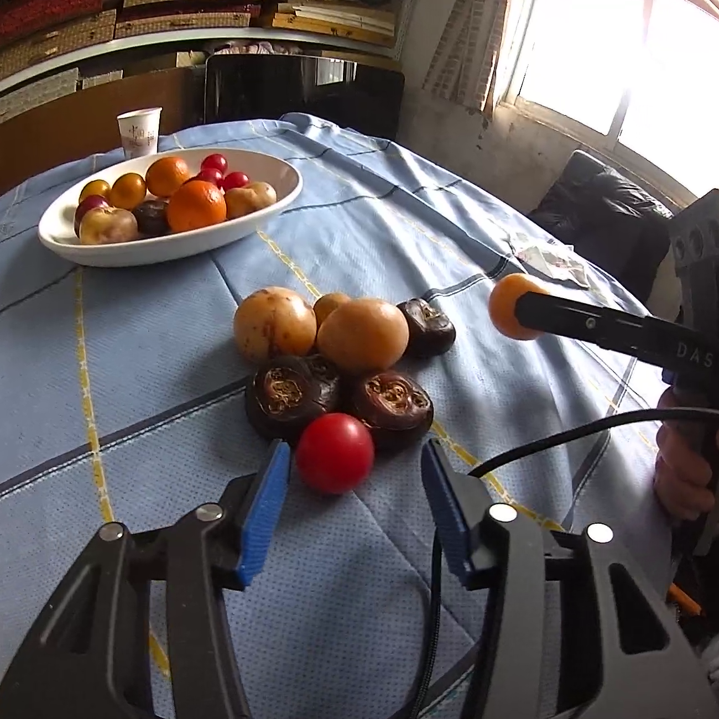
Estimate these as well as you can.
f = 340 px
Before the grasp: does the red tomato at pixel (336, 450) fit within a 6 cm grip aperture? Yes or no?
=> yes
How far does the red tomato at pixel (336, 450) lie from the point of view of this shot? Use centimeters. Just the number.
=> 12.3
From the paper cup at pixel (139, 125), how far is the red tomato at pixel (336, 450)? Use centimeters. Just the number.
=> 53.3
